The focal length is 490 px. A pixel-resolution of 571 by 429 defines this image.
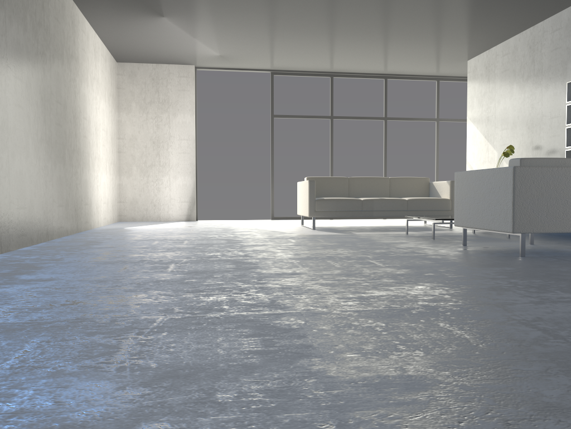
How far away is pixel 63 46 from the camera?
16.2 ft

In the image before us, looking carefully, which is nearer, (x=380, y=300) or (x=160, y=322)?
(x=160, y=322)

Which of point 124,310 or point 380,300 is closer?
point 124,310

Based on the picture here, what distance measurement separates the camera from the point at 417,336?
1.41 meters

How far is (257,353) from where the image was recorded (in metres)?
1.26

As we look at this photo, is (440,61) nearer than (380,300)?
No

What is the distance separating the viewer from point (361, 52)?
23.8 feet

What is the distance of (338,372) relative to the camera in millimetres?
1124

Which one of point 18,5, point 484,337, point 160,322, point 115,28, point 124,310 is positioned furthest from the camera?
point 115,28

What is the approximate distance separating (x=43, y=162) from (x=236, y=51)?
12.2 ft

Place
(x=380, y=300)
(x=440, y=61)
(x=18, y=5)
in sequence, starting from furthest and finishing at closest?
(x=440, y=61) → (x=18, y=5) → (x=380, y=300)

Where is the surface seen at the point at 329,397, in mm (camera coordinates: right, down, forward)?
(87, 364, 986)

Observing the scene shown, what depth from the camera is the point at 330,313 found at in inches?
66.8

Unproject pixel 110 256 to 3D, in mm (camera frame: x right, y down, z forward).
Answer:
(-1181, 280, 3331)

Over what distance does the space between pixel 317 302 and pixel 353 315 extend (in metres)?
0.24

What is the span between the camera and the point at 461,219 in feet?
12.7

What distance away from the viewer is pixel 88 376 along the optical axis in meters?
1.10

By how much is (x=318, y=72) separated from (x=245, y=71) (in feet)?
4.06

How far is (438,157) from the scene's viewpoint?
8.76 metres

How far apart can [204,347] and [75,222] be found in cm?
454

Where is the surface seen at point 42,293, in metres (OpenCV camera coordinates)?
(-1.01, 0.33, 2.05)

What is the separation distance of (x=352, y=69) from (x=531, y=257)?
5708mm

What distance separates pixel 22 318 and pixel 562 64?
6.02 meters
